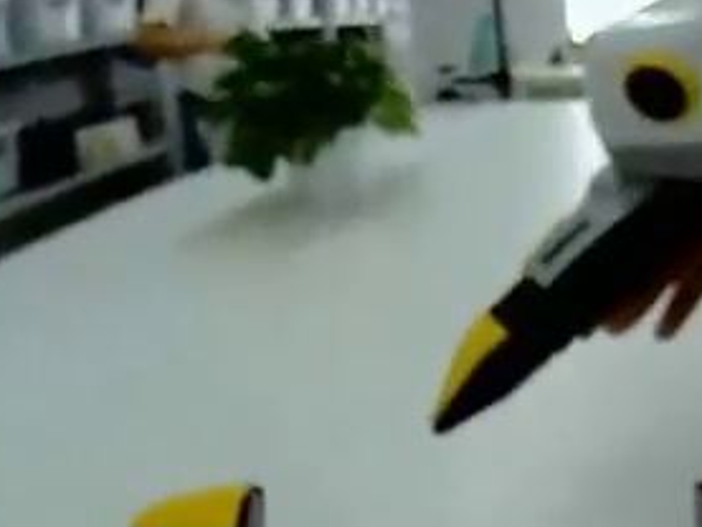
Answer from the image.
Input: Taking the spot at pixel (416, 358) as the closer one, how much farther is the spot at pixel (84, 353)?
A) 0.150 m B) 0.060 m C) 0.095 m
Output: C
Input: Quick one: depth of the spot at pixel (657, 381)?
A) 1.052 m B) 0.200 m C) 0.605 m D) 0.348 m
Output: D
Input: Which has the larger depth value, the spot at pixel (543, 143) or the spot at pixel (158, 295)?
A) the spot at pixel (543, 143) B) the spot at pixel (158, 295)
Output: A
Input: Report the point-to-point distance between the spot at pixel (389, 317) and the spot at pixel (148, 333).
A) 0.576 m B) 0.266 m
Output: B
Input: Checking: how far is the spot at pixel (543, 143) from the spot at pixel (416, 358)?
A) 0.862 m B) 1.391 m
Output: A
Input: Estimate how far from the lens the spot at pixel (389, 317) is.
A) 1.096 m B) 0.518 m
Output: B
Input: Quick sanity check: the spot at pixel (148, 333) more than 1 m out from the camera?
A) No B) Yes
Output: A
